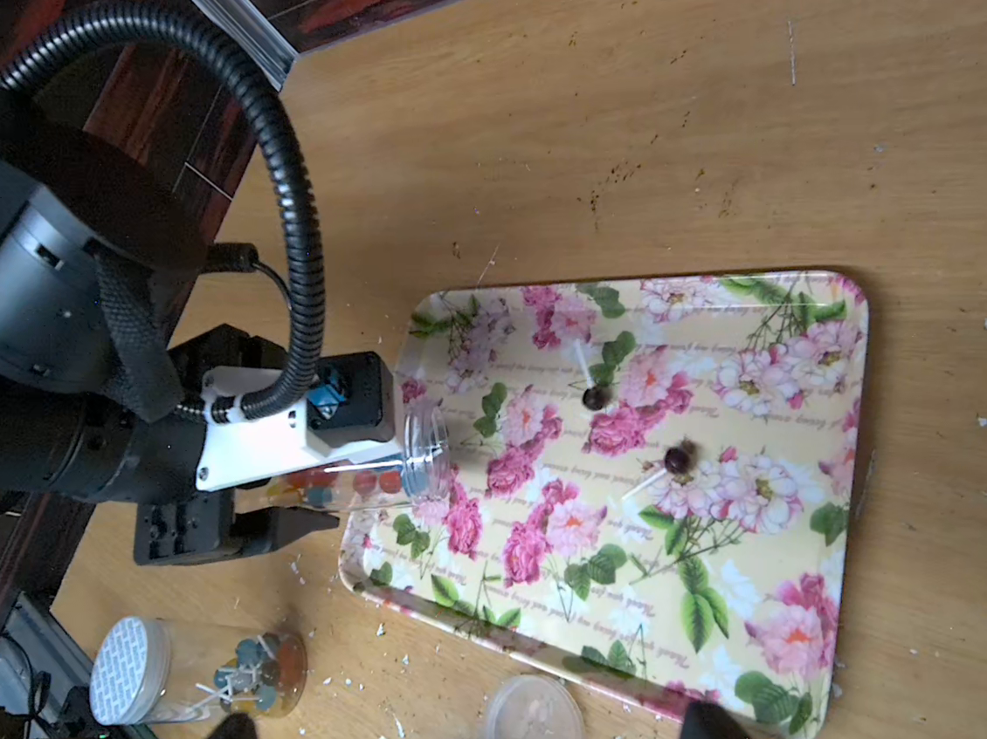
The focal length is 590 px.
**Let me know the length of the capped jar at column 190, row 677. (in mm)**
130 mm or so.

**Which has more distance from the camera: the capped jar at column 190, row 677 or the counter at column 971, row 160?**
Probably the capped jar.

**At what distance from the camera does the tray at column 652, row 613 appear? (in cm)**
The tray at column 652, row 613 sits about 29.3 cm away.

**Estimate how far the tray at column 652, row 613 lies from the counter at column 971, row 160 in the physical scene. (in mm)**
It comes to 256 mm.

